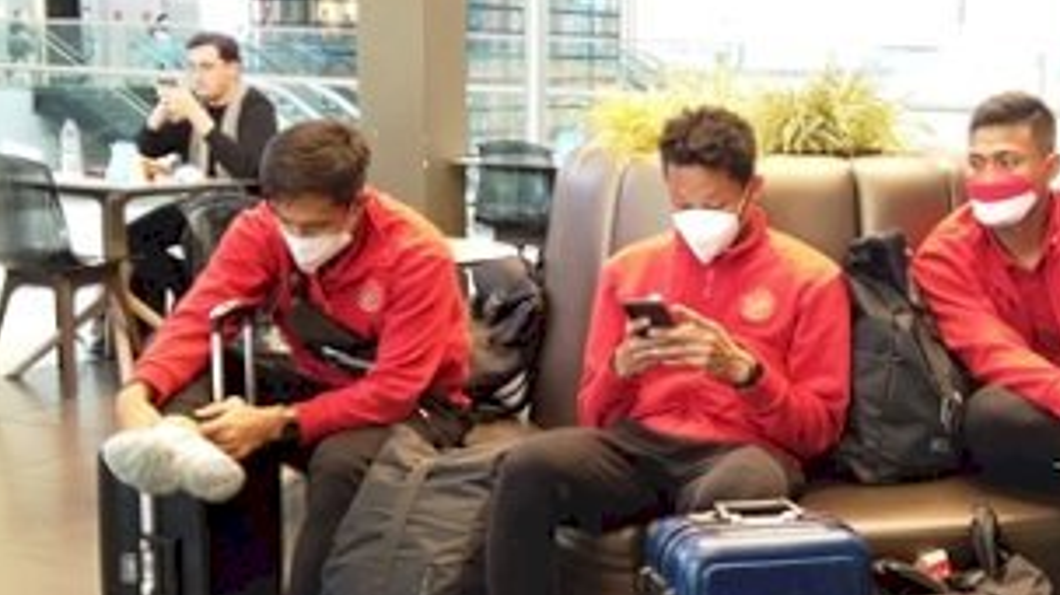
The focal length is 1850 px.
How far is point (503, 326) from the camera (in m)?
4.32
